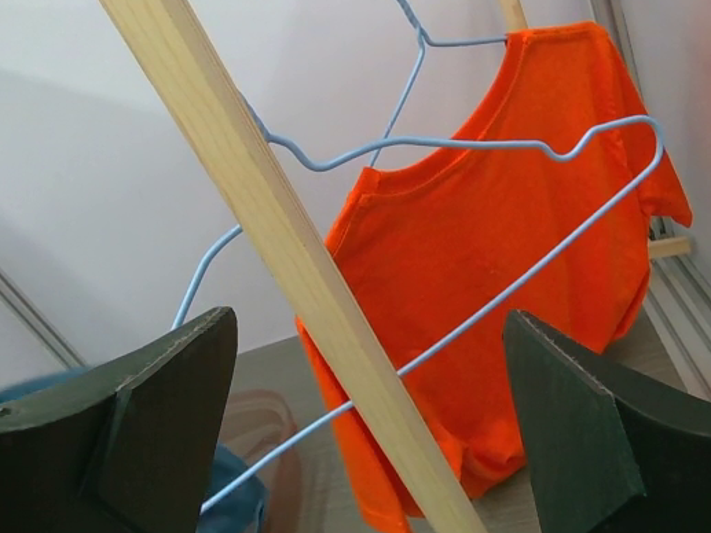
Query: Distance between the point at (x=497, y=223) and the point at (x=377, y=293) please
Measure in inches. A rough figure will do.
Result: 5 in
Query: Check which of the point at (x=169, y=91) and the point at (x=377, y=293) is farther from the camera.
Result: the point at (x=377, y=293)
Query: Guess how far the point at (x=552, y=375) is from the lens. Measure in inches. A rough figure will do.
Result: 4 in
Query: I'd like the distance from the camera to the point at (x=249, y=497). Measure in inches. A rough figure will do.
Result: 26 in
Query: Find the distance between the point at (x=497, y=223) and the camera. Measure in inches. A rough figure will do.
Result: 18 in
Query: Please compute the straight-line distance between the point at (x=488, y=478) and the point at (x=169, y=91). Measure in inches. A rough figure will do.
Result: 20 in
